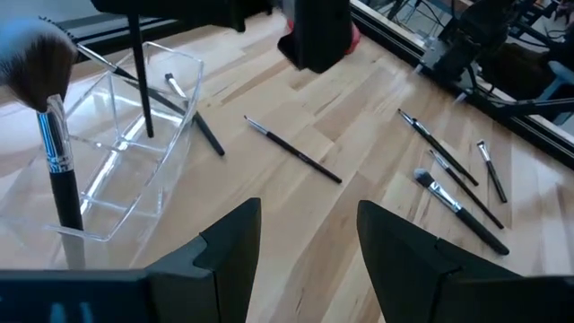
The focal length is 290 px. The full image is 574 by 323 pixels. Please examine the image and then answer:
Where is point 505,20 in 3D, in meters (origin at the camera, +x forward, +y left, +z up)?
(0.504, -0.380, 0.253)

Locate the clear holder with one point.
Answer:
(117, 153)

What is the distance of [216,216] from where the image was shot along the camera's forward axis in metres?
0.265

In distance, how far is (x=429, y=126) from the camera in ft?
1.625

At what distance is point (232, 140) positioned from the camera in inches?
12.92

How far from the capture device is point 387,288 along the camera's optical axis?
0.084 m

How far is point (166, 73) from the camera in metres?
0.360

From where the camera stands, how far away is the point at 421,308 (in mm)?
67

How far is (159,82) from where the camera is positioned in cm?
34.5

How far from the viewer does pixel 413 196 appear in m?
0.372

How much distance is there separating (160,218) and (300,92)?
270 mm

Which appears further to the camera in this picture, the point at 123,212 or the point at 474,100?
the point at 474,100

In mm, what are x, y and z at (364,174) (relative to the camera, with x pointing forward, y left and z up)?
(367, -95, -13)

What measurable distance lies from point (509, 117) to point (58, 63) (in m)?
0.723

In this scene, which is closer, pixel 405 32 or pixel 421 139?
pixel 421 139

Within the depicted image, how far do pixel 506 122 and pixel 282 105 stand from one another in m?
0.500

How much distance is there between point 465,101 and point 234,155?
537 millimetres

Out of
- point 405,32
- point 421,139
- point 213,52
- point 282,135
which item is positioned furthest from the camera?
point 405,32
